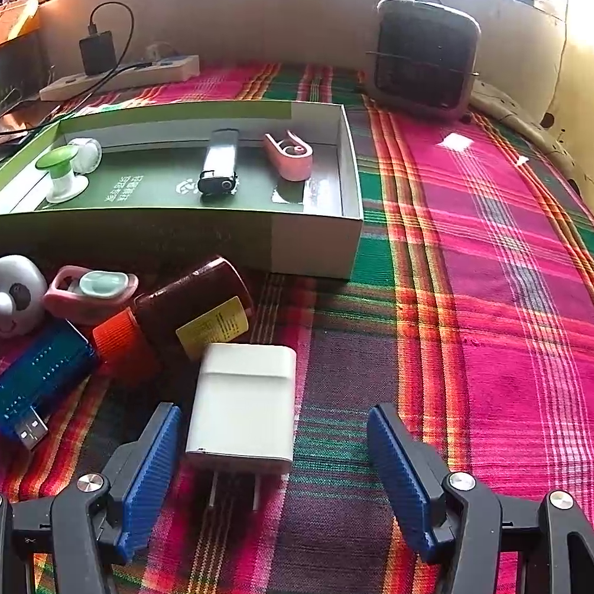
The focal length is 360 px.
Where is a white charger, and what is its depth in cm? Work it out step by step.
Location: (245, 401)
Edge pixels: (189, 422), (294, 429)
Size in pixels = sqrt((294 - 189)**2 + (429 - 422)**2) = 105 px
Physical size ~ 3.2 cm
Depth = focal length * physical size / size in pixels = 360 * 3.2 / 105 = 11.0 cm
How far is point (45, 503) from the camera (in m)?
0.066
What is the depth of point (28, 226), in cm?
15.8
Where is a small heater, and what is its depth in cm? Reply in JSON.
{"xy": [425, 58], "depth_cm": 27.6}
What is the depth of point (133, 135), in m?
0.259
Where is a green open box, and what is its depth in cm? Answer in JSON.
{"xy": [156, 235], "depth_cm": 15.8}
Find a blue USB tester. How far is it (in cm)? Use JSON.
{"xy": [38, 377], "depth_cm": 12.2}
